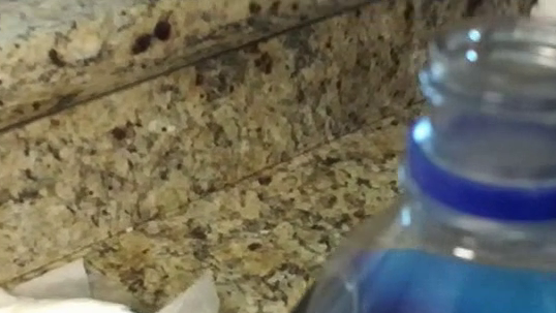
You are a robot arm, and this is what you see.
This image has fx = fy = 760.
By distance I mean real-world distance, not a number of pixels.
Question: Can you measure pixel 333,245 to pixel 292,247? Round it. Answer in a sentence.
Answer: Between pixel 333,245 and pixel 292,247, the distance is 2 centimetres.

Question: Please tell me the depth of pixel 264,281 as seen from the camera. Round it. Answer in a sentence.
Answer: Pixel 264,281 appears at a camera distance of 36 centimetres.

Question: Quick one: how much further out is pixel 281,166 than pixel 333,245? Round it. Answer in a sentence.
Answer: The depth of pixel 281,166 exceeds that of pixel 333,245 by 6 centimetres.

